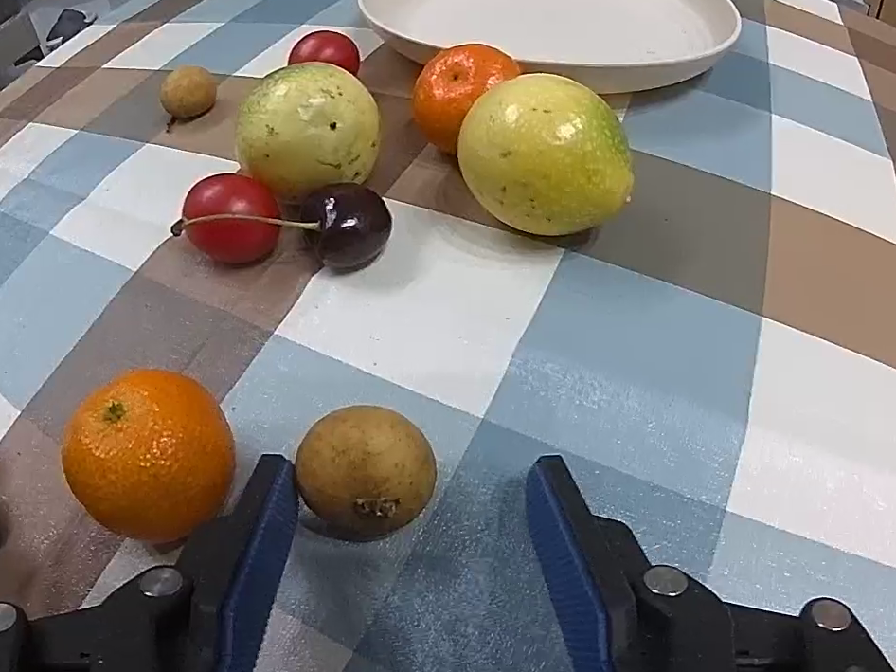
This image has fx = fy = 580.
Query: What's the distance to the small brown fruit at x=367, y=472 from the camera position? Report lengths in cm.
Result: 11.1 cm
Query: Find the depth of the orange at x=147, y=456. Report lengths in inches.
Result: 4.3 in
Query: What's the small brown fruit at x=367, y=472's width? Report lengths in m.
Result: 0.029 m
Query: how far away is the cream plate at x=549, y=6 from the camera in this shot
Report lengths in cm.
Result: 28.6 cm
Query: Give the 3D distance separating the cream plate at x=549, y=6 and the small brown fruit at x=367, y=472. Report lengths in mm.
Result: 288 mm
